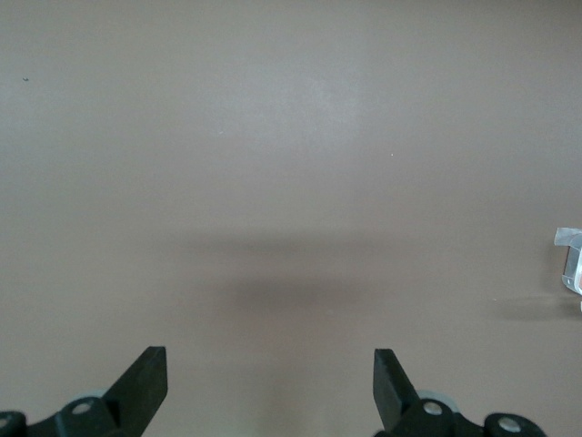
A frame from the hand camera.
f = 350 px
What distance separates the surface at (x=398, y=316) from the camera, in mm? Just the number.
610
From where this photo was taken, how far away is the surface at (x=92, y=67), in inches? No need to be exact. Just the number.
22
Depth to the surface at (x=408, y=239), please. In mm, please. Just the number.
589
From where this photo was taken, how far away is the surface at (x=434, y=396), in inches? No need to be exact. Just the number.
25
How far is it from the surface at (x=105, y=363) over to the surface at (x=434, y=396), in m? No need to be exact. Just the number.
0.59
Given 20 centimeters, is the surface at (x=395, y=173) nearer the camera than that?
no
